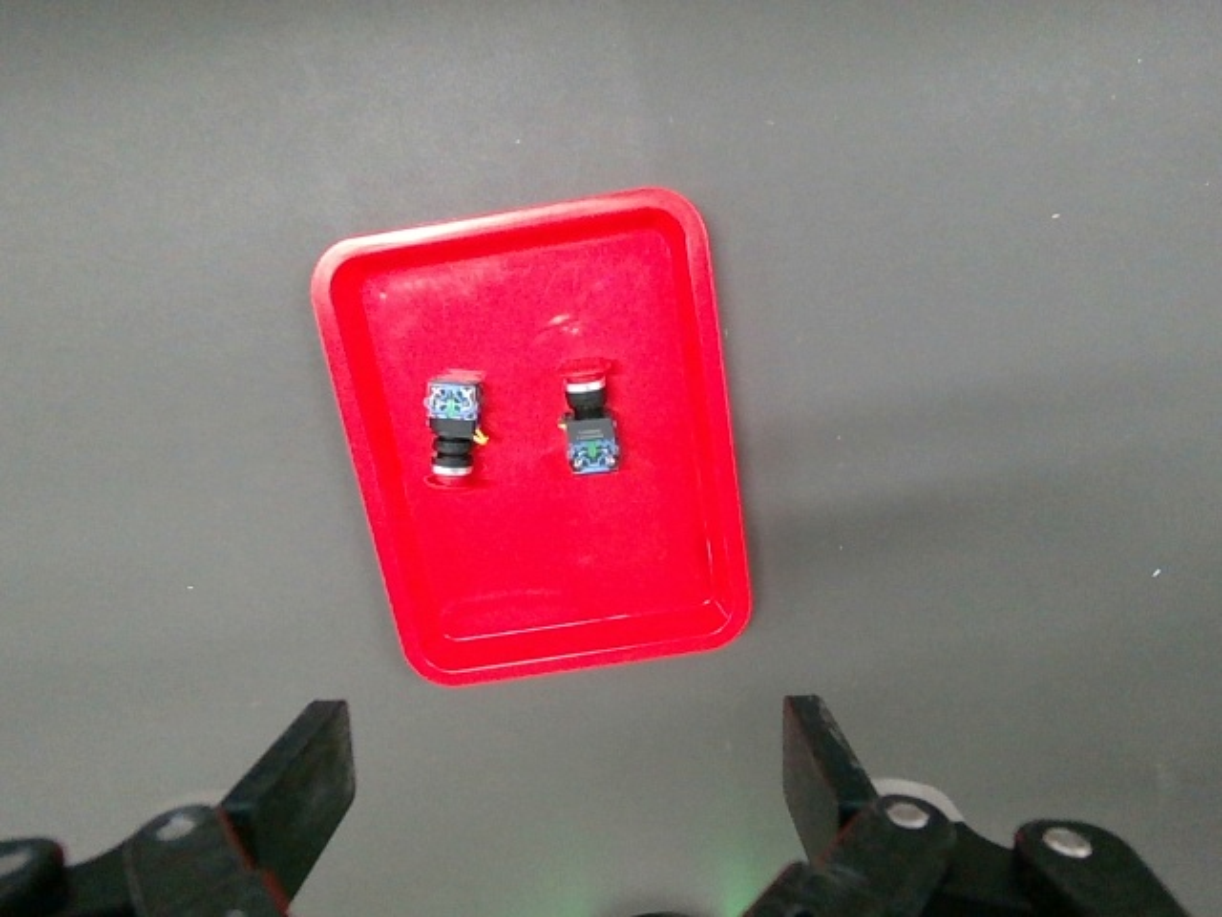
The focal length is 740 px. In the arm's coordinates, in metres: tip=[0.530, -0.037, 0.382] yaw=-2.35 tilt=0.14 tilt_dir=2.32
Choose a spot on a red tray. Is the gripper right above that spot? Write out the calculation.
Red tray: pixel (516, 554)
Spot straight below the gripper: (604, 438)
Error right in the image ≈ -0.070 m
Error up in the image ≈ -0.096 m
Image right, in the arm's axes = (cos(yaw), sin(yaw)) = (cos(-2.35), sin(-2.35)) = (-0.703, -0.711)
Image up, in the arm's axes = (-sin(yaw), cos(yaw)) = (0.711, -0.703)
Move = error right * image right + error up * image up = -0.070 * (-0.703, -0.711) + (-0.096) * (0.711, -0.703) = (-0.019, 0.117) m
Target = tip + move = (0.530, -0.037) + (-0.019, 0.117) = (0.511, 0.080) m
Distance to move = sqrt((-0.019)^2 + 0.117^2) = 0.119 m
Lined up (within 0.02 m)? 0.119 >= 0.02, so no
